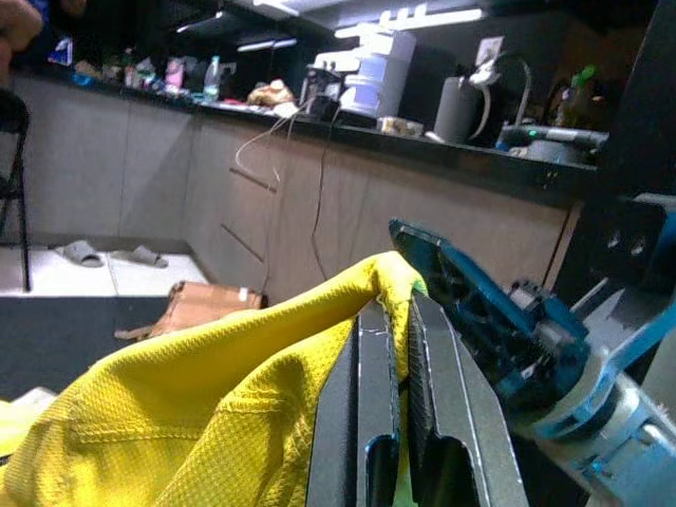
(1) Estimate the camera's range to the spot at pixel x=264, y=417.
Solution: Around 97 mm
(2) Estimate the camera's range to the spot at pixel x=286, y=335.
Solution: Around 115 mm
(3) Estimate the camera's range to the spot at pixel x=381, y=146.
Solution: Around 985 mm
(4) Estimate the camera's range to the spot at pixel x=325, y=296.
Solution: Around 111 mm
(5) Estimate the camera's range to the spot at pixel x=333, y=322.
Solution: Around 112 mm
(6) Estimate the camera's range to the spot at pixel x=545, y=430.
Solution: Around 203 mm
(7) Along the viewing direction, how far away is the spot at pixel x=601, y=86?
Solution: Around 1101 mm
